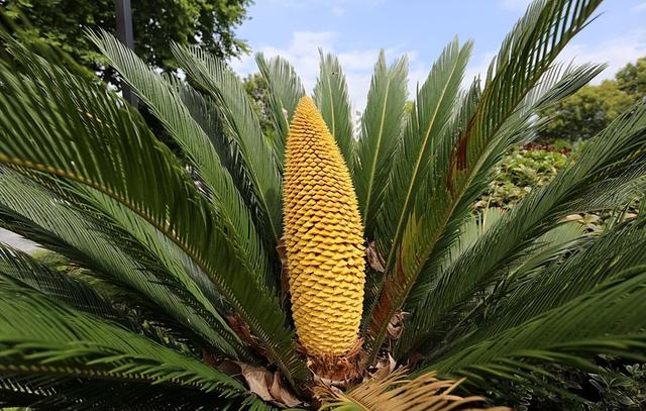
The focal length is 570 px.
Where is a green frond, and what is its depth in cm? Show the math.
Position in the image: (411, 178)
Edge pixels: (371, 356), (456, 38)
Size in pixels = sqrt((456 - 371)^2 + (356 - 38)^2) = 329 px
True size ≈ 68.7 cm
Depth = focal length * true size / size in pixels = 570 * 68.7 / 329 = 119.0 cm
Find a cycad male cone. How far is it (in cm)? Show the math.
Position in the image: (321, 236)
Edge pixels: (307, 97), (333, 353)
Size in pixels = sqrt((333 - 307)^2 + (353 - 97)^2) = 257 px
True size ≈ 43.8 cm
Depth = focal length * true size / size in pixels = 570 * 43.8 / 257 = 97.1 cm
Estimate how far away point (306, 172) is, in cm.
96.2
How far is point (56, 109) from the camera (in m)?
0.669
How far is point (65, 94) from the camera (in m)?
0.669
